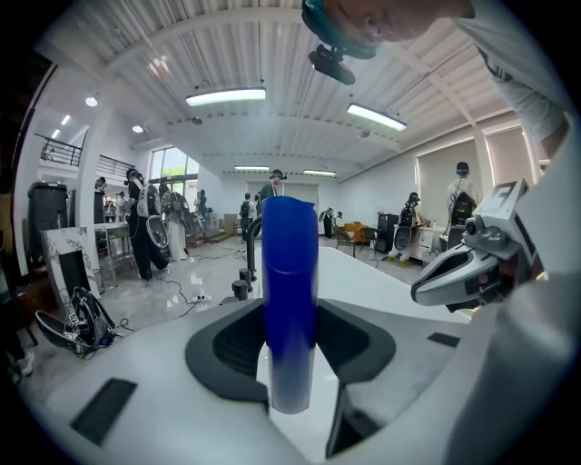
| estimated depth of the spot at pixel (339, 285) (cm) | 103.6 |
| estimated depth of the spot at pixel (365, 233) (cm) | 350.6 |
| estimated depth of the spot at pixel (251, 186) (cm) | 483.3 |
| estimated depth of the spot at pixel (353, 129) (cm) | 251.9 |
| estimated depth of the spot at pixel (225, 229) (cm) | 494.7 |
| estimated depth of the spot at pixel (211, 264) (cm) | 232.9 |
